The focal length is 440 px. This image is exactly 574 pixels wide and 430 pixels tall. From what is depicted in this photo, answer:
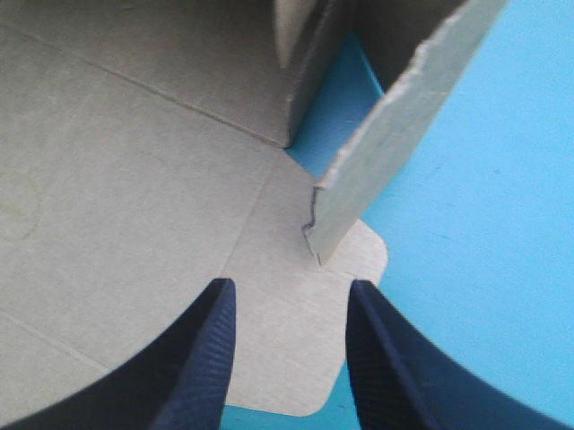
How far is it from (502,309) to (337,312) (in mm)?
101

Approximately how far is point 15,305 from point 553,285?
0.35m

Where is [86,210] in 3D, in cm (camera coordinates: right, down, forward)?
(-13.9, 1.1, 31.1)

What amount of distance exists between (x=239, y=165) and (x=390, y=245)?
0.12 meters

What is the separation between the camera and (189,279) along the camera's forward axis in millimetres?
295

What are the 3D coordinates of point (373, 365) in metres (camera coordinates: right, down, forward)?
(0.018, 0.036, 0.092)

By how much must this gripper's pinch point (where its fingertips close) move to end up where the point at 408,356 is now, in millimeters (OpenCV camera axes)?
(21, -2, -40)

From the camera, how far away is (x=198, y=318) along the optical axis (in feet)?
0.31

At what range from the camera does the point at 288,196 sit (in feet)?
0.98

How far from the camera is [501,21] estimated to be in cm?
30.5

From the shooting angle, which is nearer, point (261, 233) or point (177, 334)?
point (177, 334)

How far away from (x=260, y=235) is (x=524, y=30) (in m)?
0.23

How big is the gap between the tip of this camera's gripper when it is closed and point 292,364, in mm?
176

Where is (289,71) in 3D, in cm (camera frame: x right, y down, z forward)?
(0.2, -8.7, 31.2)

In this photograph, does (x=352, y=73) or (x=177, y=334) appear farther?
(x=352, y=73)

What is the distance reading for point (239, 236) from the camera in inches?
11.69

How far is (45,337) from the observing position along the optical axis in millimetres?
299

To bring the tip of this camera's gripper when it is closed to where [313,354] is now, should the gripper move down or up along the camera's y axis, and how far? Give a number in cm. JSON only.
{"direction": "down", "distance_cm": 6.9}

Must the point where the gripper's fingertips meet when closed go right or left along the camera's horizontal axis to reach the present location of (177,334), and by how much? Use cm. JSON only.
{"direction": "left", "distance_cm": 2.3}

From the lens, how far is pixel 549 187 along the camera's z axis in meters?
0.28

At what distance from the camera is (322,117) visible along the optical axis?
0.30 metres

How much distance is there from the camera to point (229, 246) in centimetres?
29.7

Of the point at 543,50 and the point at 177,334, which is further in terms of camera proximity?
the point at 543,50

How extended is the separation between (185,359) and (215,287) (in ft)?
0.11
